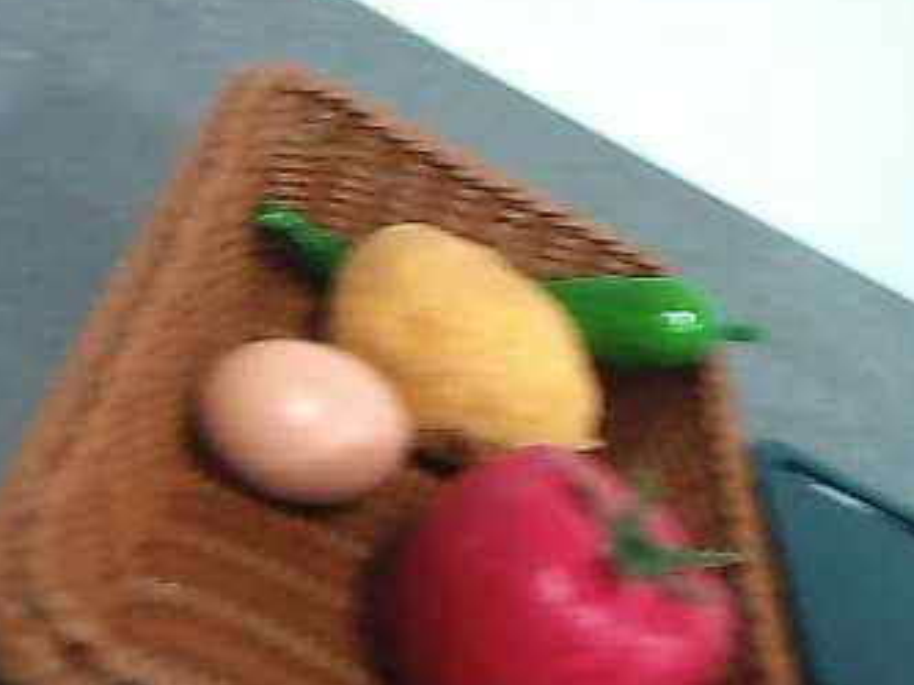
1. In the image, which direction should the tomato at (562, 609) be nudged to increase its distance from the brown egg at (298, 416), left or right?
right
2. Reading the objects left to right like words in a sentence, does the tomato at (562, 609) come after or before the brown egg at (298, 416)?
after
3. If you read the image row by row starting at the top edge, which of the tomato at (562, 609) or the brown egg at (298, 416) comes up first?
the brown egg
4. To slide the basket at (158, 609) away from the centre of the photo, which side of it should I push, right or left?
right
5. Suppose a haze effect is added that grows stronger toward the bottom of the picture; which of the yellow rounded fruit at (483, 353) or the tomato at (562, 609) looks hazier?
the tomato
